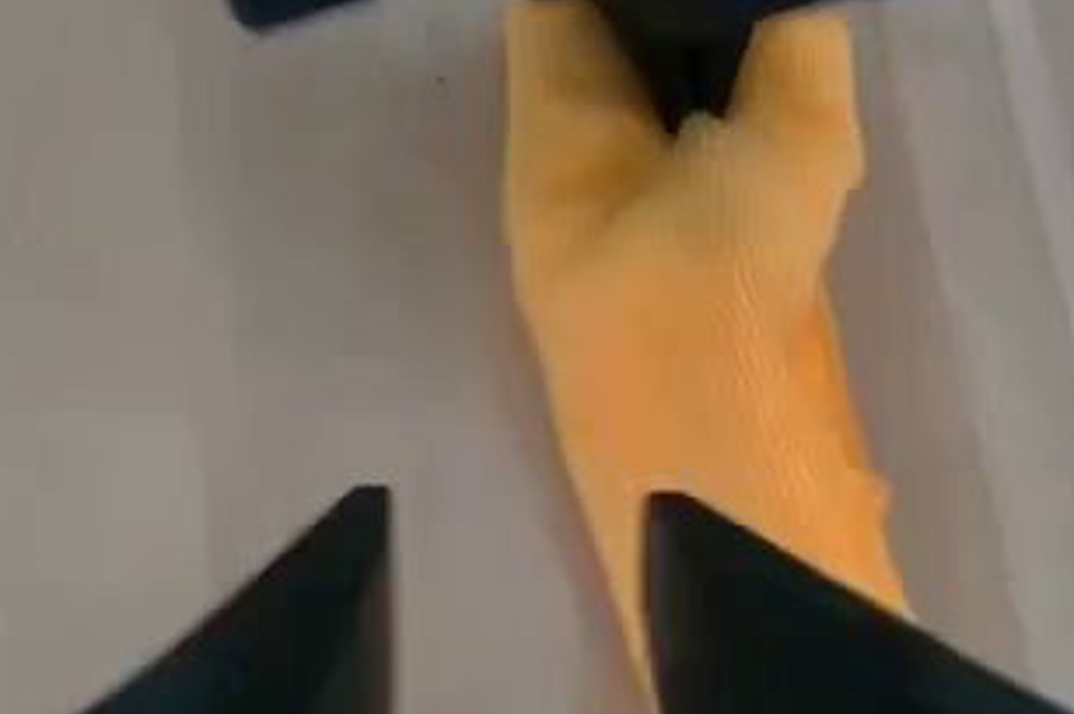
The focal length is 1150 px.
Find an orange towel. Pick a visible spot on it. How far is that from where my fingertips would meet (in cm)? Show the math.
Where the fingertips would meet: pixel (499, 571), depth ≈ 10.9 cm
Orange towel: pixel (666, 229), depth ≈ 25.1 cm
Forward = object depth - fingertip depth = 25.1 - 10.9 = 14.2 cm
Right of the fingertips ≈ 5.0 cm
Down from the fingertips ≈ -5.1 cm
Straight-line distance = √(forward² + right² + down²) = √(14.2² + 5.0² + (-5.1)²) = 15.9 cm
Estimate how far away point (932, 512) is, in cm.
28.2
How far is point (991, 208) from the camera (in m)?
0.306
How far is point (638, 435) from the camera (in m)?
0.253
